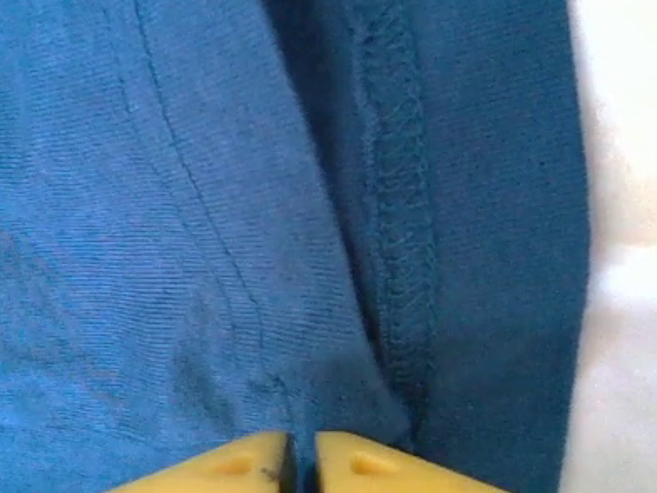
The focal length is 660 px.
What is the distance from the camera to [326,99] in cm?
8.8

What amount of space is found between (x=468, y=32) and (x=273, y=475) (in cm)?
5.8

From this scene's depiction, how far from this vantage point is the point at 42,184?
4.28 inches

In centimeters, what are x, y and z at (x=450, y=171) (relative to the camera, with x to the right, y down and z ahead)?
(1.6, -1.0, 8.5)

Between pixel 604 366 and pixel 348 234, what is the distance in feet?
0.12

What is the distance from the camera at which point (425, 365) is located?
91mm

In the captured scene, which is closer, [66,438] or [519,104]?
[519,104]

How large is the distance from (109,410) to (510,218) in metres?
0.07

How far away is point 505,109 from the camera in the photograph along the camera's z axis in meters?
0.08

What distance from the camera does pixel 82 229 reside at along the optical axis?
10.8 centimetres

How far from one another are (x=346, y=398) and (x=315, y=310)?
0.01m

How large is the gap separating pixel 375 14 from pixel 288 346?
0.05 m

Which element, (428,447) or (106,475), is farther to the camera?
(106,475)

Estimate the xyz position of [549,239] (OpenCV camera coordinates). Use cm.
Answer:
(2.8, -0.1, 8.4)

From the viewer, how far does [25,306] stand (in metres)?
0.12

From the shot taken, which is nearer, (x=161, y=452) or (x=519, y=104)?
(x=519, y=104)

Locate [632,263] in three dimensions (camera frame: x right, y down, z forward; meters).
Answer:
(0.038, 0.002, 0.083)

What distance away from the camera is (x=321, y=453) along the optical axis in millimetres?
83

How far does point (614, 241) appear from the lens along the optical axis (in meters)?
0.08

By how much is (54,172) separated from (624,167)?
86 millimetres

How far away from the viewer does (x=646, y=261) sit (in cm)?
8.3
